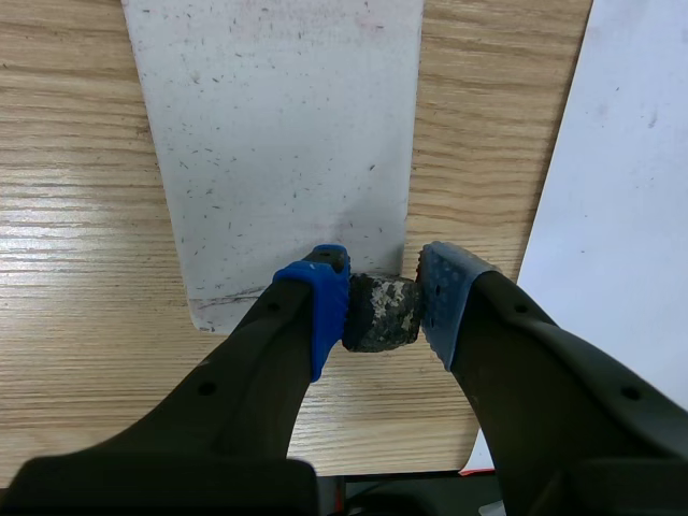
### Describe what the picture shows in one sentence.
A gripper with blue fingertips holds a dark rock at the lower edge of a white, dark-marked rectangular plate on a wood-grain surface, with another white flat item to the right.

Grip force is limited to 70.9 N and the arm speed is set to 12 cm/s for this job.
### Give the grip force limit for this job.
70.9 N

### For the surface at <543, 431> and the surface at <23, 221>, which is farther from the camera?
surface at <23, 221>

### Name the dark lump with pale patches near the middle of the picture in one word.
Rock

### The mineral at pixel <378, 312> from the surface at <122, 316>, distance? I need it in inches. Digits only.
3.2

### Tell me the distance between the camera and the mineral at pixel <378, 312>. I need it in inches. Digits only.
4.9

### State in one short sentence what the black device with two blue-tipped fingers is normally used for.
It is used to grasp and hold objects.

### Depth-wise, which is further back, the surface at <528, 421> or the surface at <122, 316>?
surface at <122, 316>

